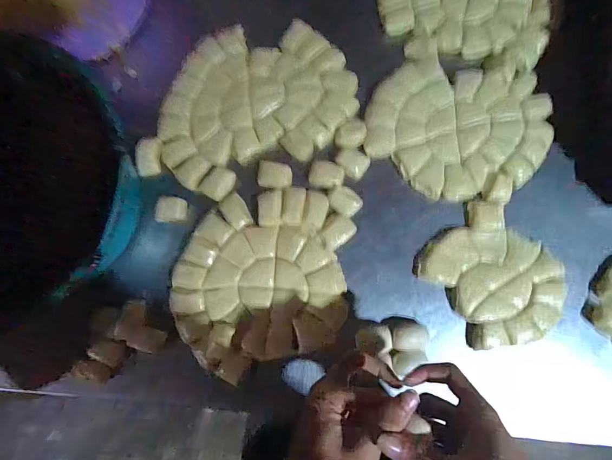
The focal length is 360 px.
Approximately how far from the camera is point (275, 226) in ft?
1.49

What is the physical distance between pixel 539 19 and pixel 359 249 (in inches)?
15.62

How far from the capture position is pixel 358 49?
513 mm

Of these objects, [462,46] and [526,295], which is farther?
[462,46]

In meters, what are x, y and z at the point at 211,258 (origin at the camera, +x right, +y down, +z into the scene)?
(-0.118, 0.036, 0.449)

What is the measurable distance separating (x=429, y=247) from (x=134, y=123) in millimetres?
438

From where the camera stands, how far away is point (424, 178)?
0.47m

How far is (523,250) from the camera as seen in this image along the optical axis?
1.472 feet

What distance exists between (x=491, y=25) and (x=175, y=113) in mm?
441

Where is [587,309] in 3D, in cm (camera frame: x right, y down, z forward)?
(35.1, 9.9, 44.7)

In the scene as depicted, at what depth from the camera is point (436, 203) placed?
46.2cm

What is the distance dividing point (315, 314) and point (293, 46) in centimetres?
35.8

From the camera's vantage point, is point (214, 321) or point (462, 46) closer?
point (214, 321)

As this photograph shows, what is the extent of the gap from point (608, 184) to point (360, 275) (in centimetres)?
35.8

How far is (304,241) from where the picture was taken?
1.480ft

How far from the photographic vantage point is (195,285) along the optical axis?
1.451ft

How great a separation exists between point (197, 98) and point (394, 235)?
31.2 cm

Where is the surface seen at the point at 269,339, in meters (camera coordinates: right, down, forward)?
(-0.044, 0.135, 0.440)

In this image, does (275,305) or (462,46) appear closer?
(275,305)

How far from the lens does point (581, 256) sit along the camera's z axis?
45.9 cm

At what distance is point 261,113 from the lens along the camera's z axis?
0.47 metres
